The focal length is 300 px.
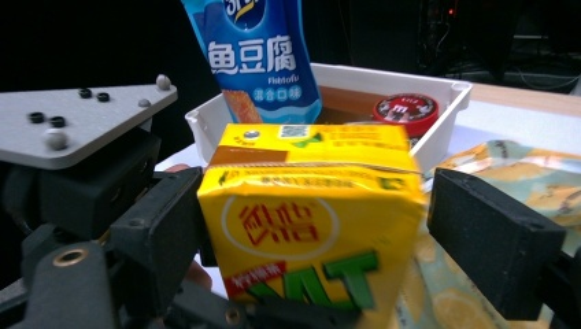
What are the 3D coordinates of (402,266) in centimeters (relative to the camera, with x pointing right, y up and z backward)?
(3.6, -3.3, -9.5)

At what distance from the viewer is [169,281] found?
70 millimetres

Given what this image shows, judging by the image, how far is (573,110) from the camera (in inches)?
14.80

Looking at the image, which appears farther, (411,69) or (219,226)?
(411,69)

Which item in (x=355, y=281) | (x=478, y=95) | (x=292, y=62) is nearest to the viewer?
(x=355, y=281)

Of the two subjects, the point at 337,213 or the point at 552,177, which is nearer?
the point at 337,213

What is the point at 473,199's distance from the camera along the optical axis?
77mm

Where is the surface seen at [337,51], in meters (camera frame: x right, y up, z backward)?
(0.249, 0.588, -1.551)

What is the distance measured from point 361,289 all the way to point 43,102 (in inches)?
5.04

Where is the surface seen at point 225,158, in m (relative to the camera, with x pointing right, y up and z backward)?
(-0.019, 0.002, -0.089)

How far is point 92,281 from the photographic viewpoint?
2.06 inches

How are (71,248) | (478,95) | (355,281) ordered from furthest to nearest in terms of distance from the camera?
1. (478,95)
2. (355,281)
3. (71,248)

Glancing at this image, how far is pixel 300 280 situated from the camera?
0.347 ft

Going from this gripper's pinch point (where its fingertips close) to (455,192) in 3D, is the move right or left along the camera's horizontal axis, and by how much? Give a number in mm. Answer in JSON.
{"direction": "right", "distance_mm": 38}

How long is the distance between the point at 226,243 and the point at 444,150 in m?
0.303

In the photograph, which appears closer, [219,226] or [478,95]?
[219,226]

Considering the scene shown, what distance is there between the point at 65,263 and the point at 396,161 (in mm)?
89

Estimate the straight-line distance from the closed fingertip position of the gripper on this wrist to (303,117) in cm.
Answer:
24.9

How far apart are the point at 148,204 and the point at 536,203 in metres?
0.210

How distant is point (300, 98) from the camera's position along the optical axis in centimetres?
33.7

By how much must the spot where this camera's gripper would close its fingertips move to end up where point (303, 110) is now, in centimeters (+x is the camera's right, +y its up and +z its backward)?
(0.7, 6.9, -23.5)

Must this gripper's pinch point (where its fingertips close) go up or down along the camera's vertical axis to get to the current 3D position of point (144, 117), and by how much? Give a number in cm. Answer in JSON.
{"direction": "up", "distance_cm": 2.4}

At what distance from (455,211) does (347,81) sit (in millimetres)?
351

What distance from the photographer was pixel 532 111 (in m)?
0.380

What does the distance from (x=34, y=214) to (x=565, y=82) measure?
2.021 m

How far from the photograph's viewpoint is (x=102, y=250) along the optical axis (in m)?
0.061

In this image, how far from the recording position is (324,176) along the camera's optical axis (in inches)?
3.72
